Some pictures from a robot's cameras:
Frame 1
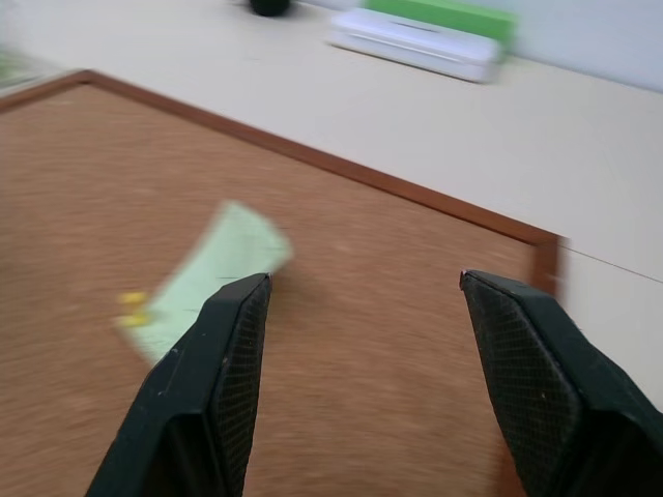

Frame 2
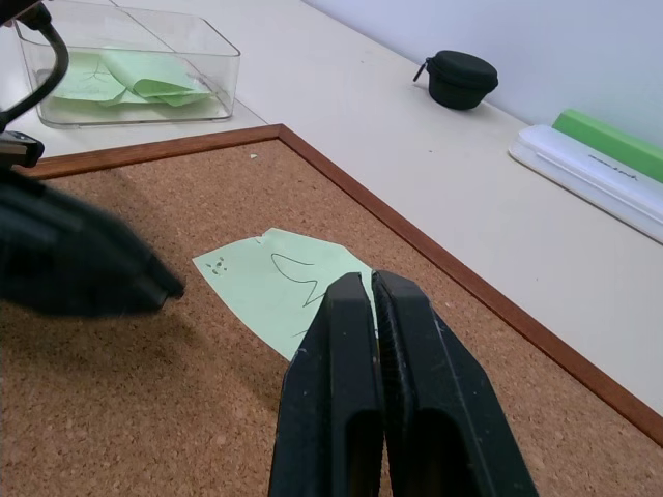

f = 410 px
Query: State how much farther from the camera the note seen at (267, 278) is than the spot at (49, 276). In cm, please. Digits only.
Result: 9.7
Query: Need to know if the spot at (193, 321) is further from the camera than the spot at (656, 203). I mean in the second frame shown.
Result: no
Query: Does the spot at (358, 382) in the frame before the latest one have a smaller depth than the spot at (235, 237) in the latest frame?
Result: yes
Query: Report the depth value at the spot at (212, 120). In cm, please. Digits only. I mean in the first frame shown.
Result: 29.8
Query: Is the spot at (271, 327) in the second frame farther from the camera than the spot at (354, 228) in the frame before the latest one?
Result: no
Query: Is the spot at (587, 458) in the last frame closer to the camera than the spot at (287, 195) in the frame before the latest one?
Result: yes
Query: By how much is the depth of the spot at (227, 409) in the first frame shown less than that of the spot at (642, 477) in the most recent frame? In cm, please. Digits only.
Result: 11.2
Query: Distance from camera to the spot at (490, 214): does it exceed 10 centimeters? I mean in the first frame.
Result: yes
